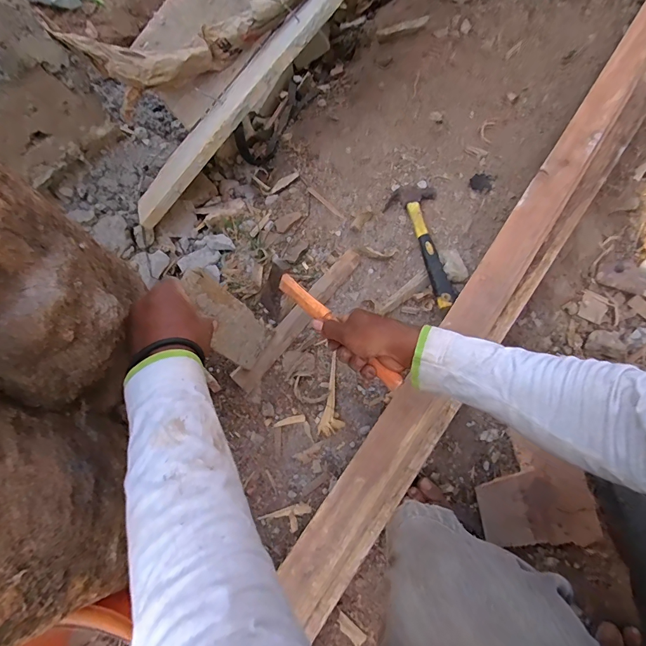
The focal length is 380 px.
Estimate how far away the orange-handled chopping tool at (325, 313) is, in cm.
55.2
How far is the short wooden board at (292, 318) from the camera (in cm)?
66.2
